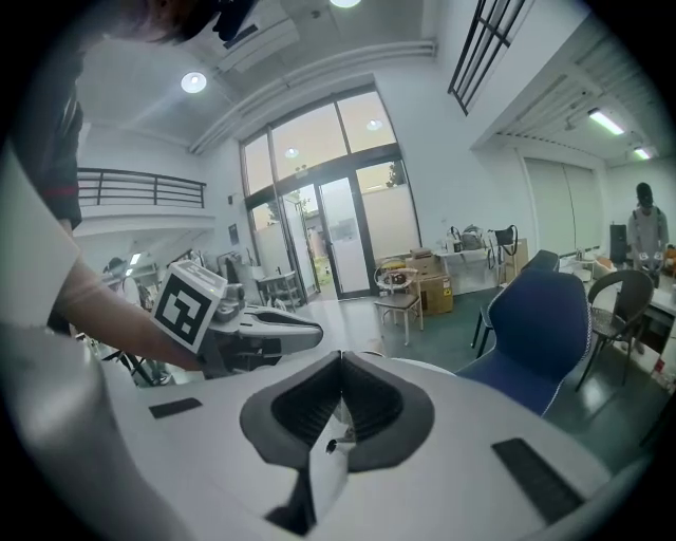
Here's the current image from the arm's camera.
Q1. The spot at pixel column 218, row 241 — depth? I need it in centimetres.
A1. Around 362.7 cm.

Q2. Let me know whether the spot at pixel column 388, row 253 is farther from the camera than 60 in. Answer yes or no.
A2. yes

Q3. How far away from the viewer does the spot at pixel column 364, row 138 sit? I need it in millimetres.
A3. The camera is 2741 mm from the spot at pixel column 364, row 138.

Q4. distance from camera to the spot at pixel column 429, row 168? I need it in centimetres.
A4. The depth is 237.0 cm.

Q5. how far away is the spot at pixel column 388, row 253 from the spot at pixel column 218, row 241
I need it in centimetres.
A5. I'd say 428.5 cm.

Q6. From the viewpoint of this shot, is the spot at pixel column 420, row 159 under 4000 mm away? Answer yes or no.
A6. yes

